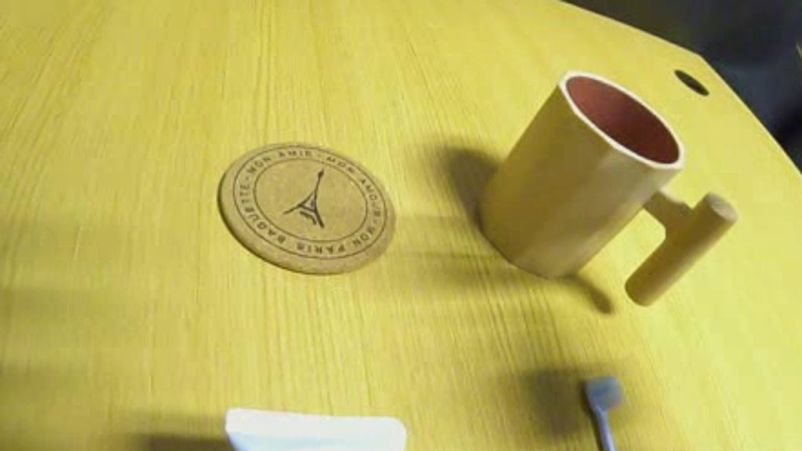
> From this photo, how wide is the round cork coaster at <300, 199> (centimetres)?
8.9 centimetres
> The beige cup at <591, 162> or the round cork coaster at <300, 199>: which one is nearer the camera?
the beige cup
